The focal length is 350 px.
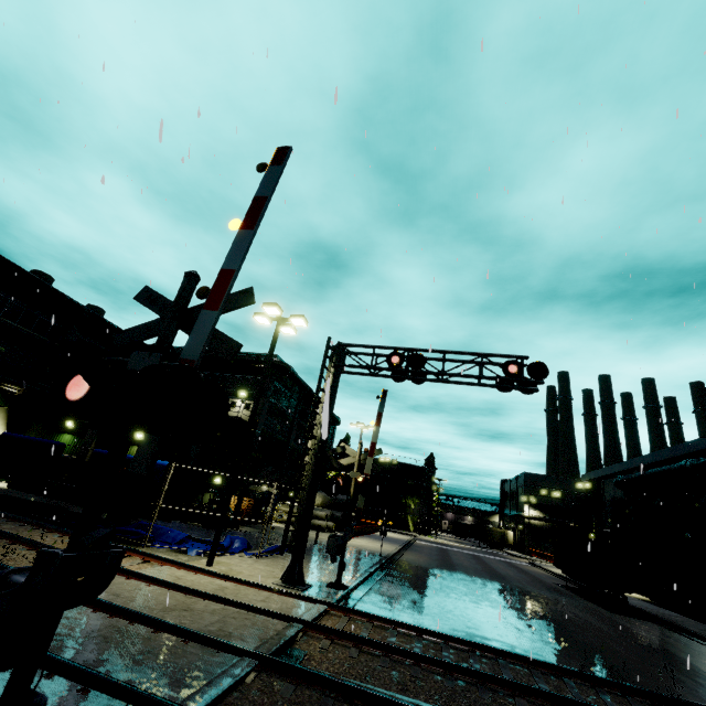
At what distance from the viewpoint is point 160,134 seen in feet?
8.03

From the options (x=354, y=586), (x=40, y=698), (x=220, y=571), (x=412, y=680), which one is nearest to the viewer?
(x=40, y=698)

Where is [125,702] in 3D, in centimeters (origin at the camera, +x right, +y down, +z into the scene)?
(-289, 444, 448)

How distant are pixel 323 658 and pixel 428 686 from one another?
7.00 feet

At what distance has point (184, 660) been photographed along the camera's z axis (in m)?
5.77

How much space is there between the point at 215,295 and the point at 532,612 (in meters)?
19.8

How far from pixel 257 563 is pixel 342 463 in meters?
5.42

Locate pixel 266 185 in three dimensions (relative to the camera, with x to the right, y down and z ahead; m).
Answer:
(-1.24, -2.40, 5.06)

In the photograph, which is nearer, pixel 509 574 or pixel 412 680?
pixel 412 680

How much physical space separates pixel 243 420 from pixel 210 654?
25.3 metres

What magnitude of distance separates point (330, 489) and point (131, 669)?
27.6 feet

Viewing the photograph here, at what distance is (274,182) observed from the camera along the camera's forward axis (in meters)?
5.06

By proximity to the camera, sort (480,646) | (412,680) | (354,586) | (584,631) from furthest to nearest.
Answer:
1. (584,631)
2. (354,586)
3. (480,646)
4. (412,680)

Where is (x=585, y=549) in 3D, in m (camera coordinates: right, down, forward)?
(16.07, 13.62, 24.42)

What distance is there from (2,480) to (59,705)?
3160cm

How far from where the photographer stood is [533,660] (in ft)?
28.7

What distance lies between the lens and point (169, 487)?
22594mm

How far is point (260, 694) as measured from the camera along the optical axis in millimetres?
5418

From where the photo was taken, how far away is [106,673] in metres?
5.01

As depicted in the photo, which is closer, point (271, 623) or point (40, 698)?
point (40, 698)

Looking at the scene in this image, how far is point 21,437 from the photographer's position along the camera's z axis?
55.0 ft

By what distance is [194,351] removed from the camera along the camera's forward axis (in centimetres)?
407
